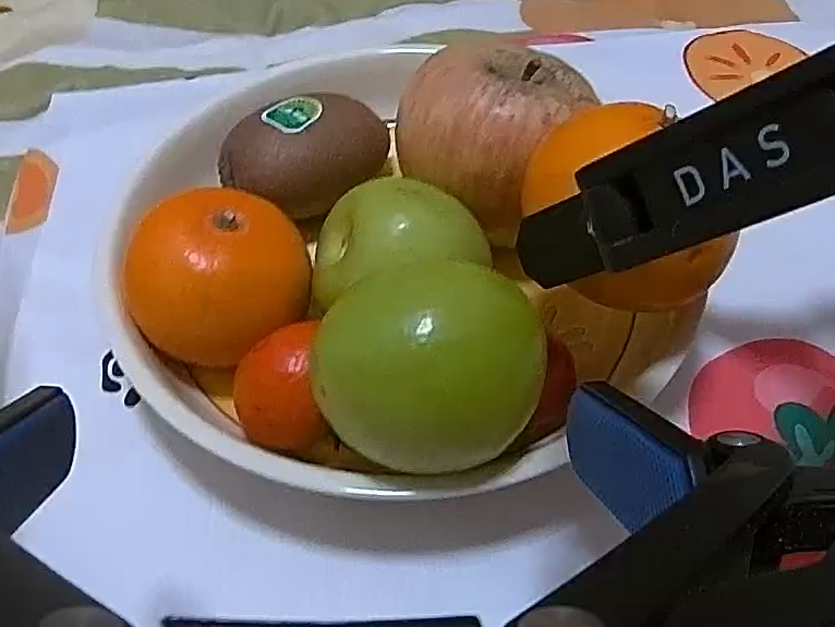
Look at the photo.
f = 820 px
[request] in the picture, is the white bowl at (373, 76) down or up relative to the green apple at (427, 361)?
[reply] up
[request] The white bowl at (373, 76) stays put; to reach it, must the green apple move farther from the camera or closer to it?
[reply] farther
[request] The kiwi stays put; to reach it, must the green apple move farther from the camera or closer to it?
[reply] farther
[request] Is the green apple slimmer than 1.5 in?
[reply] no
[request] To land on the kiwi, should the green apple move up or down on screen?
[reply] up
